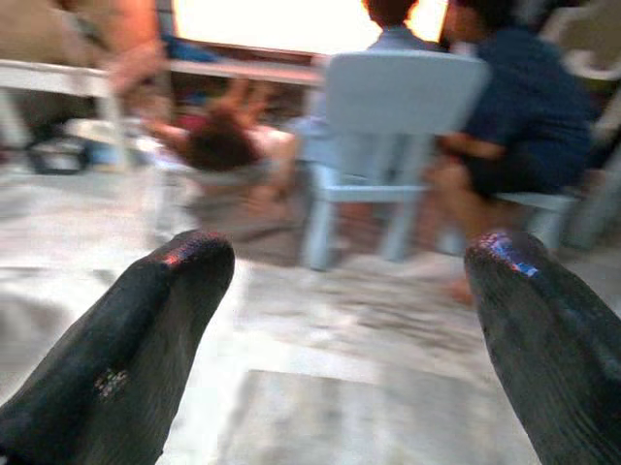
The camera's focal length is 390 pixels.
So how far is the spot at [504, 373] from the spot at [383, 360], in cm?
92.0cm.

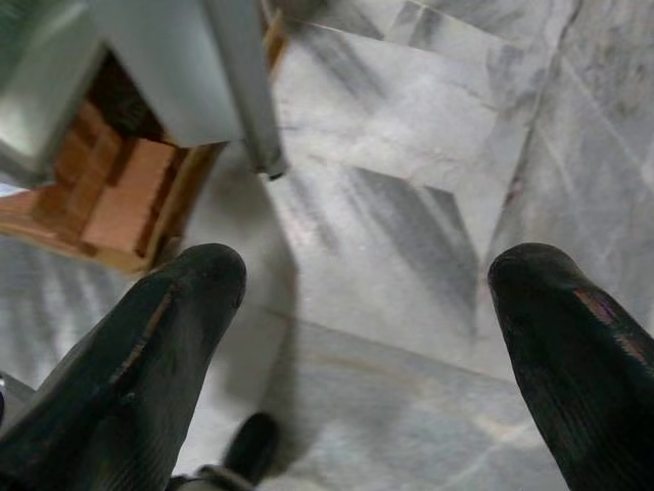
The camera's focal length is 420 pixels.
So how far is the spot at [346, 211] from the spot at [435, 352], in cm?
29.6cm.

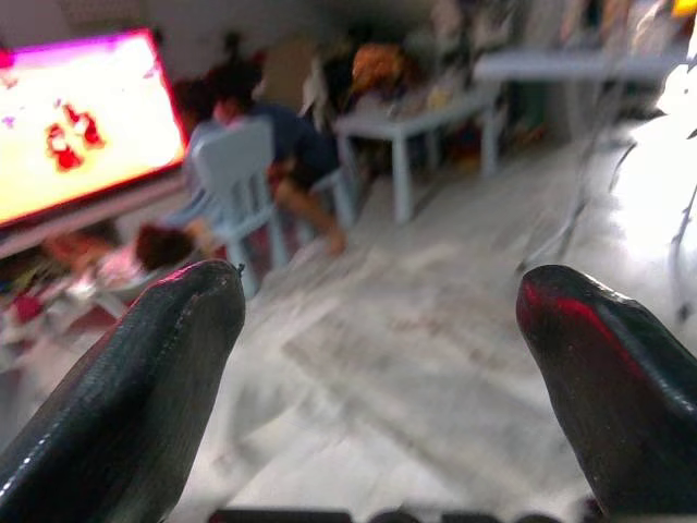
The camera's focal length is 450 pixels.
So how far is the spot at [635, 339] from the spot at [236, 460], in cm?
120.2cm.

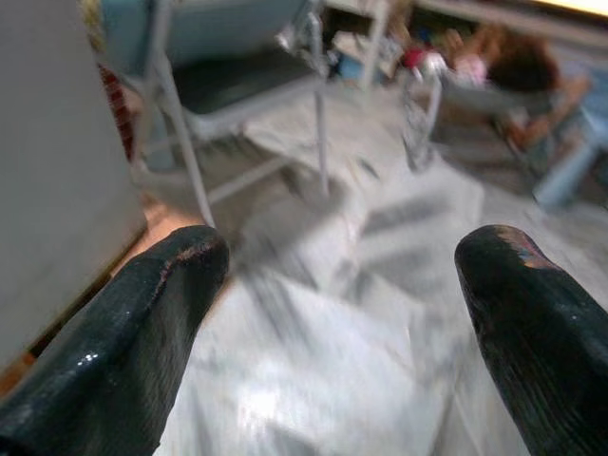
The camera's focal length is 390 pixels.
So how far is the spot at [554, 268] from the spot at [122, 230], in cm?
74.2cm.

